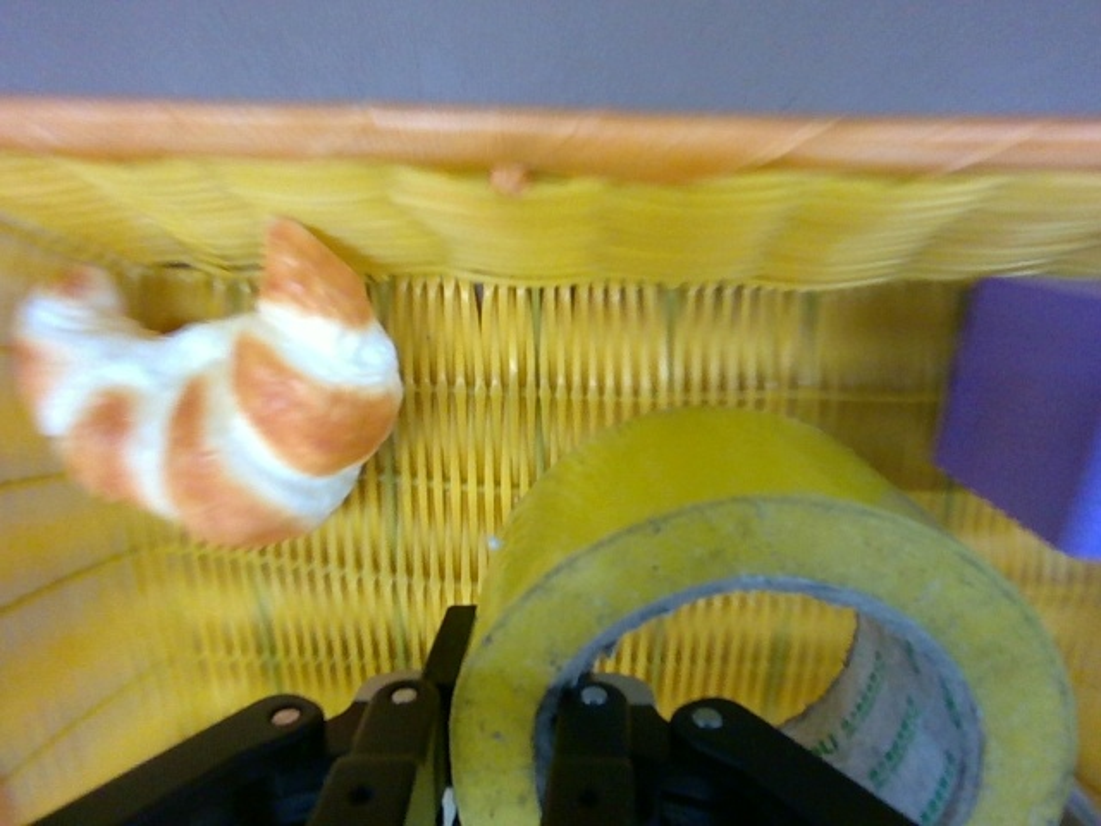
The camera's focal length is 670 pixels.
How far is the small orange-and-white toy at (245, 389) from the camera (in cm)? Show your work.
Real size ≈ 9.8 cm
Opposite edges: (46, 436), (396, 354)
Size in the image = √((396 − 46)² + (436 − 354)²) = 359 px
Distance = focal length × real size / size in the image = 670 × 9.8 / 359 = 18.3 cm
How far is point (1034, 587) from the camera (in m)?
0.229
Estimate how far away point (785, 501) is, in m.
0.104
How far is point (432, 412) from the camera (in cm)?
21.6
